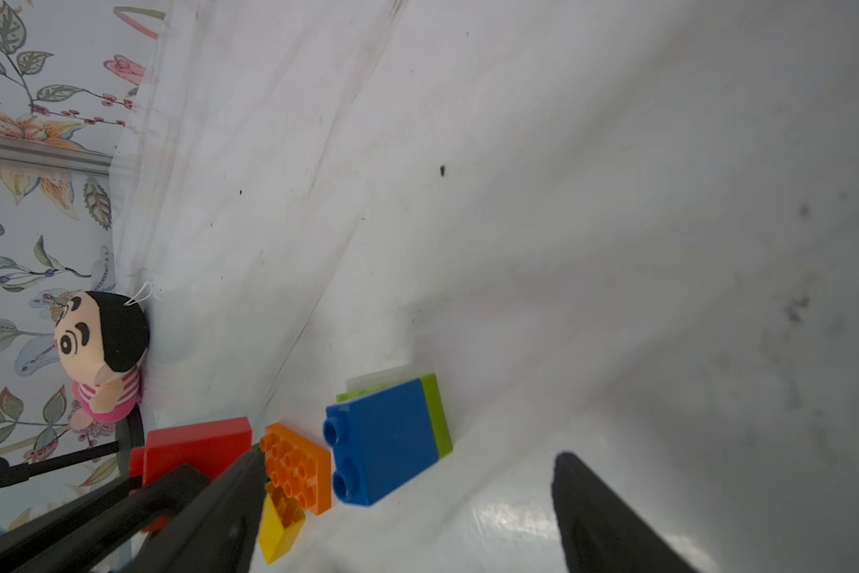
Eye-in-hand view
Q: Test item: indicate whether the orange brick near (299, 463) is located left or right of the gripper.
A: left
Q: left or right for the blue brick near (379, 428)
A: left
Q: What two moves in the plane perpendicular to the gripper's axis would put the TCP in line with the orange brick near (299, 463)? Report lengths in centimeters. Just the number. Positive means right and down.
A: -6.7, 10.0
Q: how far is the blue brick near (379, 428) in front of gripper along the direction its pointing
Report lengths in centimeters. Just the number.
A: 2.5
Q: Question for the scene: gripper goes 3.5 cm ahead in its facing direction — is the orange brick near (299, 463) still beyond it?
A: yep
